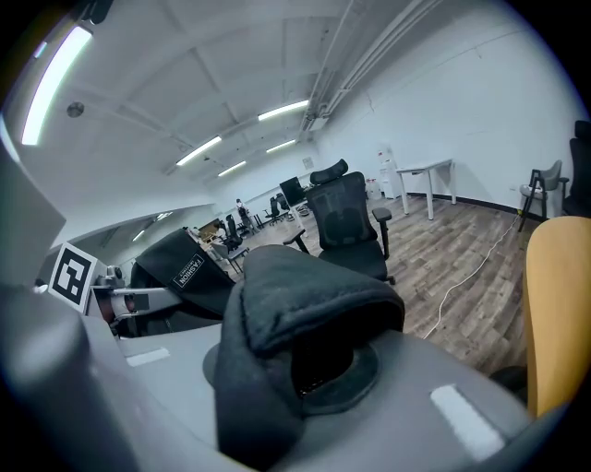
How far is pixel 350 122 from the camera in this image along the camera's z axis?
10.387 ft

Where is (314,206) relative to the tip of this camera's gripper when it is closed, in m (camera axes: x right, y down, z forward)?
(0.172, -0.334, 1.118)

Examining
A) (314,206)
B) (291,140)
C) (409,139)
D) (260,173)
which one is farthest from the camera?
(260,173)

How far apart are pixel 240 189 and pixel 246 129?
266.5 cm

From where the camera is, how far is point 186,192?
4.181 m

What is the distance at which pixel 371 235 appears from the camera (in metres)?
1.017

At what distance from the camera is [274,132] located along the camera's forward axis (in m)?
4.598

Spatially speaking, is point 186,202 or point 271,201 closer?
point 186,202

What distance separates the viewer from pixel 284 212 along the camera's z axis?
6.436 metres

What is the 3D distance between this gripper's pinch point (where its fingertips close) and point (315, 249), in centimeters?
222.4

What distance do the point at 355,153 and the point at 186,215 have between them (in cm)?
742.2

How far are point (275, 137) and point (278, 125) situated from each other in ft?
2.342

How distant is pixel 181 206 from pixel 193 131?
7.801 feet

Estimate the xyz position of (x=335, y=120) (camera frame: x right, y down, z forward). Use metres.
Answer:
(1.302, -3.883, 3.690)

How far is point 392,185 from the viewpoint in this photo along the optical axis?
277.4cm

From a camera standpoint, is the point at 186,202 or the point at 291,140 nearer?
the point at 186,202

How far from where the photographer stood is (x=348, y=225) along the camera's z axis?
1.090 metres

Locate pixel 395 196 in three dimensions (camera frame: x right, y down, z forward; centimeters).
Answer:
(237.6, -99.1, 284.8)

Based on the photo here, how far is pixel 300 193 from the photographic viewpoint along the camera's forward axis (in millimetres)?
2748

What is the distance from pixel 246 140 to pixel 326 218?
513.1cm

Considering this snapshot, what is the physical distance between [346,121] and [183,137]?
4544mm

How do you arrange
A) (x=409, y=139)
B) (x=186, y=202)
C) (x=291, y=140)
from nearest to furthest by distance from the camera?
(x=409, y=139)
(x=186, y=202)
(x=291, y=140)

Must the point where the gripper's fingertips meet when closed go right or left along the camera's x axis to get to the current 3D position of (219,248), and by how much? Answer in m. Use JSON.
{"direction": "left", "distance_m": 1.303}

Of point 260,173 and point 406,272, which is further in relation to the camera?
point 260,173

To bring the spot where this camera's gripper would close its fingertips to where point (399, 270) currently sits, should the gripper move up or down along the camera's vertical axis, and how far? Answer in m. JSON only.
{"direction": "down", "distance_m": 0.254}

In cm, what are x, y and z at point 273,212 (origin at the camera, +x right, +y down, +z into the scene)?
(-95.8, -111.6, 593.0)

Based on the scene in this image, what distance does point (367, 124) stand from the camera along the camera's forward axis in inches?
106.46
